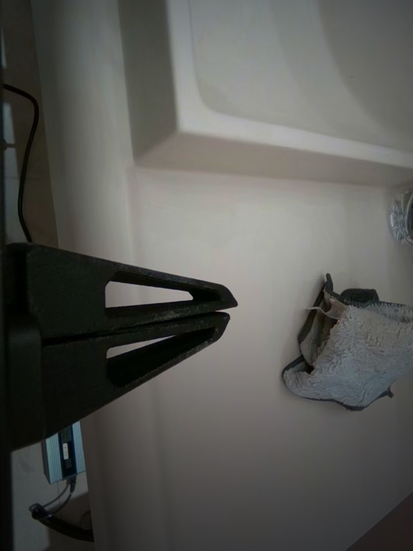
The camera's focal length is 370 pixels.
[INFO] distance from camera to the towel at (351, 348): 284 mm
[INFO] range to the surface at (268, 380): 302 mm
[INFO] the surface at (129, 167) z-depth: 239 mm
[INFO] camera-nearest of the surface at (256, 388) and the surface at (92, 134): the surface at (92, 134)
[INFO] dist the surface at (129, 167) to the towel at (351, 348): 212 mm
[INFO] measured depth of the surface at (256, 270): 298 mm
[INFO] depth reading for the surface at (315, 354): 314 mm
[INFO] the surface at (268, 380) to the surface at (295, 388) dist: 24 mm
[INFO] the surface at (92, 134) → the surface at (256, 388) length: 221 mm
